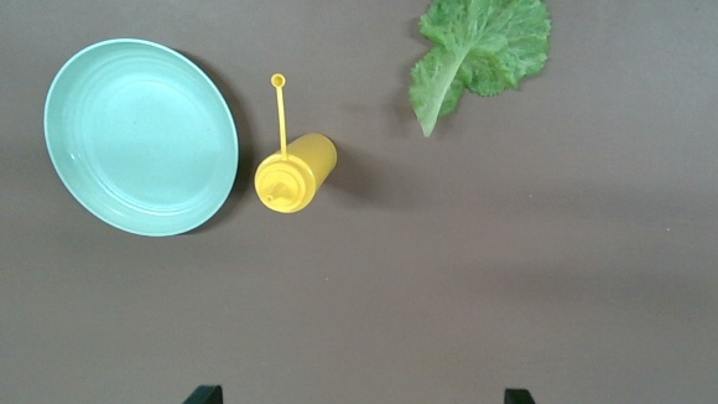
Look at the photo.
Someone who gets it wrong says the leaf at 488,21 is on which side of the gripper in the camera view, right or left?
left
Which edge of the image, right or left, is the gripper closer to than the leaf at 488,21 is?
left
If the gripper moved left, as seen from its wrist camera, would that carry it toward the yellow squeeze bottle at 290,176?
yes
